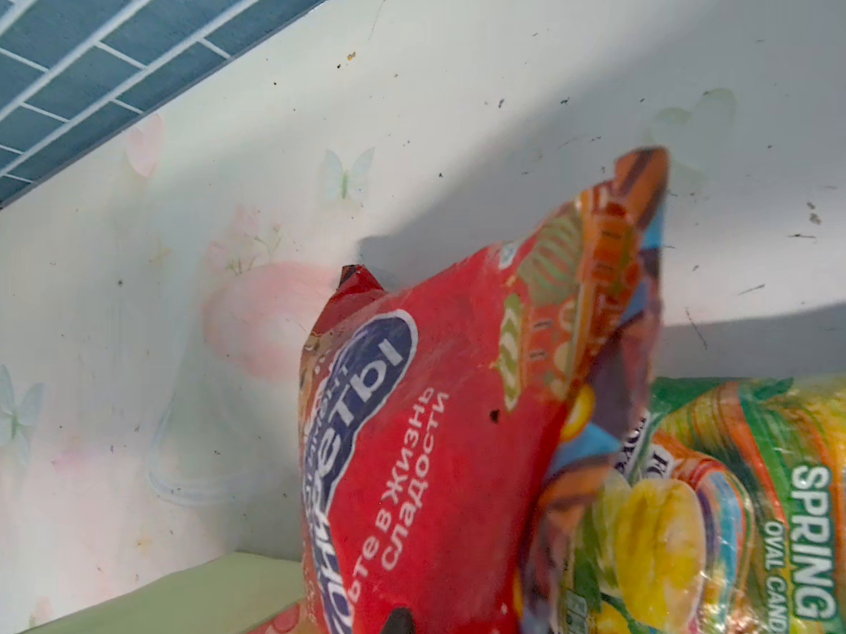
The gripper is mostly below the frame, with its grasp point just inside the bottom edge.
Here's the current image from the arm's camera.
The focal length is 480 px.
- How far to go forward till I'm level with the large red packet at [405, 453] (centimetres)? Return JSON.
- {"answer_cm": 2.2}
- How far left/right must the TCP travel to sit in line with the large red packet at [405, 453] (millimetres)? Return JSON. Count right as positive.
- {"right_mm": -11}
